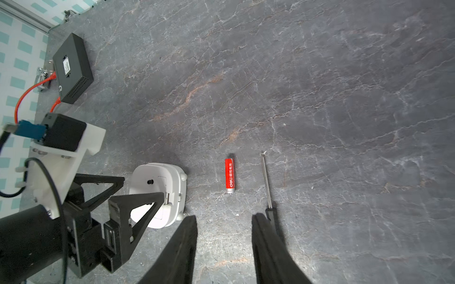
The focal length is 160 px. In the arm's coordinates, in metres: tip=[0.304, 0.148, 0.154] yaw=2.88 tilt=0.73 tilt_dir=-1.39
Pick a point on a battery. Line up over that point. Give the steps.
Battery: pixel (229, 175)
Where the gripper would land: (261, 194)
Gap right in the image ≈ -0.045 m
Gap up in the image ≈ 0.024 m
Image right, in the arm's axes = (cos(yaw), sin(yaw)) = (cos(2.88), sin(2.88)) = (-0.966, 0.259)
Image up, in the arm's axes = (-sin(yaw), cos(yaw)) = (-0.259, -0.966)
Move = gap right × image right + gap up × image up = -0.045 × (-0.966, 0.259) + 0.024 × (-0.259, -0.966) = (0.037, -0.035) m
Target = tip + move = (0.304, 0.148) + (0.037, -0.035) = (0.341, 0.113) m
Distance to move = √(0.037² + (-0.035)²) = 0.051 m
Lined up before moving (within 0.02 m)? 0.051 ≥ 0.02, so no
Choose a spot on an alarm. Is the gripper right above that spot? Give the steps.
Alarm: pixel (157, 181)
Where the gripper would land: (261, 194)
Gap right in the image ≈ -0.156 m
Gap up in the image ≈ 0.013 m
Image right, in the arm's axes = (cos(yaw), sin(yaw)) = (cos(2.88), sin(2.88)) = (-0.966, 0.259)
Image up, in the arm's axes = (-sin(yaw), cos(yaw)) = (-0.259, -0.966)
Move = gap right × image right + gap up × image up = -0.156 × (-0.966, 0.259) + 0.013 × (-0.259, -0.966) = (0.147, -0.053) m
Target = tip + move = (0.304, 0.148) + (0.147, -0.053) = (0.451, 0.095) m
Distance to move = √(0.147² + (-0.053)²) = 0.156 m
Lined up (within 0.02 m)? 0.156 ≥ 0.02, so no
